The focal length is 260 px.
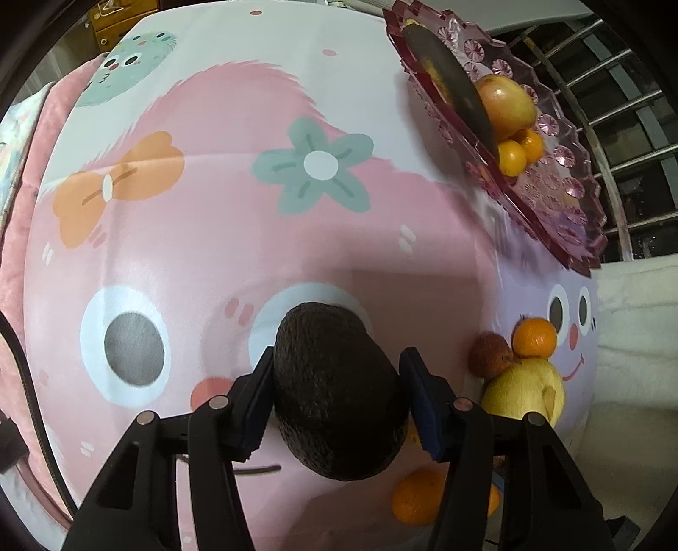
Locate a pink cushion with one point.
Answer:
[25,203]

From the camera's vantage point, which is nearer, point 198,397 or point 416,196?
point 198,397

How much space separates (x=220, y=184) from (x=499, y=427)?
0.17m

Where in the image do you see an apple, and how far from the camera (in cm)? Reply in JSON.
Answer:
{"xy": [506, 106], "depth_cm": 13.2}

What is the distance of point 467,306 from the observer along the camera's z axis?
166 mm

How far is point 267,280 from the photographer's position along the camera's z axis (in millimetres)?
131

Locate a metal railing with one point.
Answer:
(599, 160)

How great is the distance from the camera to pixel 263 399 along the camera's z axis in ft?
0.29

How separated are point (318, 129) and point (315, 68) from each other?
0.07 m

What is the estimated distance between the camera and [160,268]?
4.53 inches

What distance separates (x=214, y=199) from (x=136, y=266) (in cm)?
5.8

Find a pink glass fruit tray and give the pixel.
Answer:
[551, 186]

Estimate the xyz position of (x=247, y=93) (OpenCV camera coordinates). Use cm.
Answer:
(-6.2, -13.3, 13.5)

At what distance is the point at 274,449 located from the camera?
4.83 inches

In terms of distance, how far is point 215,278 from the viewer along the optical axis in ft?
0.41

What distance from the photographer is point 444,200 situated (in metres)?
0.17

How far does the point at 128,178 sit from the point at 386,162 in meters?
0.17

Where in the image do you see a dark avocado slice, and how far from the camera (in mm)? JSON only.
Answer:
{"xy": [448, 80], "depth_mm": 96}

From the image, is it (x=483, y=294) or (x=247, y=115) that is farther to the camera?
(x=483, y=294)

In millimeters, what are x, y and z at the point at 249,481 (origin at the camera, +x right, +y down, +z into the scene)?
(-51, 114, 116)

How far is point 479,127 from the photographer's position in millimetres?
113

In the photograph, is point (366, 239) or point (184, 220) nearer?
point (184, 220)
